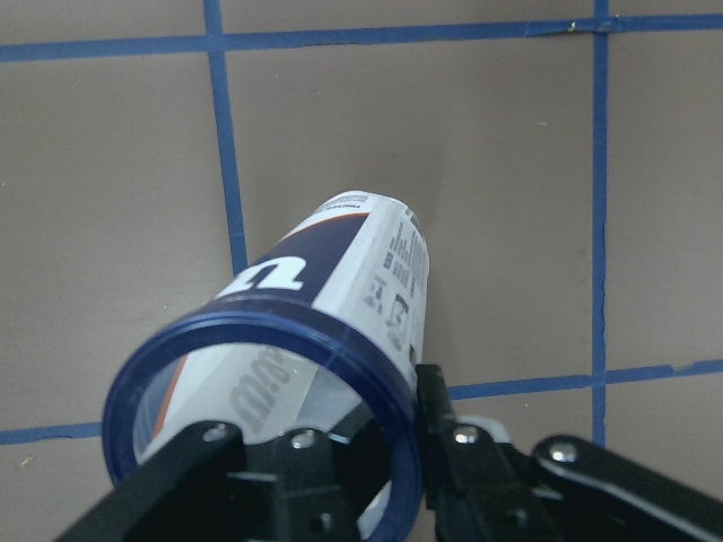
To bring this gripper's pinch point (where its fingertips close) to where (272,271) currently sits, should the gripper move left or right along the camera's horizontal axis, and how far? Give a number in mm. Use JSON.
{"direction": "left", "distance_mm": 42}

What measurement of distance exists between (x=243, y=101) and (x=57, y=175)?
12.2 cm

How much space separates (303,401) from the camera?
0.644ft

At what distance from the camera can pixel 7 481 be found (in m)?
0.35

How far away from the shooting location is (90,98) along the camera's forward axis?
1.039ft

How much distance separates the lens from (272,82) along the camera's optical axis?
324 mm

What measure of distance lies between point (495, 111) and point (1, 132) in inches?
11.91

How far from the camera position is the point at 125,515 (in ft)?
0.29

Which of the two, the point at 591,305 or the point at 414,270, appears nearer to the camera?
the point at 414,270

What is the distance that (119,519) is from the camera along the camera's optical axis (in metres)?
0.09

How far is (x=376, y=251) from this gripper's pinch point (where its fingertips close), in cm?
5.4

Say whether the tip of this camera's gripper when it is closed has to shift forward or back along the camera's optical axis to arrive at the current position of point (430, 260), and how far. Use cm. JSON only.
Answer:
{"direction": "forward", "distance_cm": 19.0}

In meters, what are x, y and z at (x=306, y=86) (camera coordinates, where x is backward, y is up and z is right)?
(-0.326, 0.113, -0.039)

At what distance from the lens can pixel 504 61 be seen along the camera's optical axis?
1.094ft

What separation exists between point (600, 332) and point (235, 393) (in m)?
0.28

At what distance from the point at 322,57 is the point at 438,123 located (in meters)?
0.08

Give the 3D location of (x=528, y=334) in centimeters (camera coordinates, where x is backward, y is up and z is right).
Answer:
(-36.2, -4.5, 10.8)

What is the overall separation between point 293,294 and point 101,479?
298 millimetres

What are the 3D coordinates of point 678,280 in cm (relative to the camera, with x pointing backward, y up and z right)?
(-36.6, -0.8, 21.3)

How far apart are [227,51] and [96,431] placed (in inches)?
10.17

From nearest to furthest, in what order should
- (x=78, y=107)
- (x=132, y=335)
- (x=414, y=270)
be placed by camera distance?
(x=414, y=270)
(x=78, y=107)
(x=132, y=335)

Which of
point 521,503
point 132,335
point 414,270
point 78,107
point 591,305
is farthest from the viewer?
point 591,305

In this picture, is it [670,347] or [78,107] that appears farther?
[670,347]

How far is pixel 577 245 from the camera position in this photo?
0.36m

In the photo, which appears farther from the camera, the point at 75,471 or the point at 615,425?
the point at 615,425

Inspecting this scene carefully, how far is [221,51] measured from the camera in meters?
0.32

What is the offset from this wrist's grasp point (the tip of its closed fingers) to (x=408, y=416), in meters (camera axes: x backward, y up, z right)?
(0.032, 0.003, -0.002)
